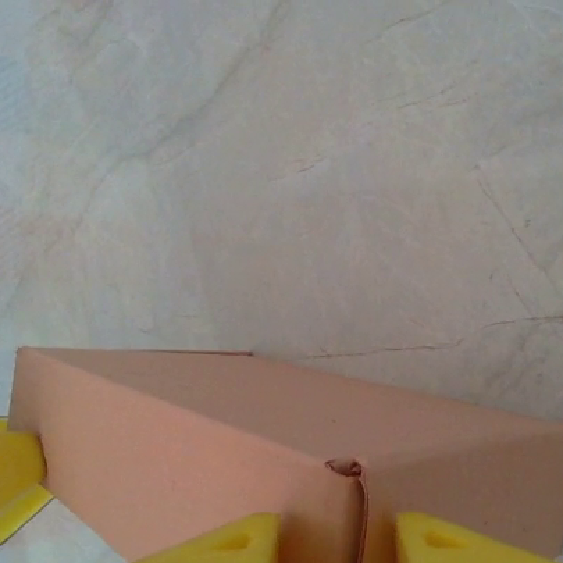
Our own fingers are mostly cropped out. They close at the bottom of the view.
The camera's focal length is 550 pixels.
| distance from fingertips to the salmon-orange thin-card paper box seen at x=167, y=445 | 4.7 cm. |
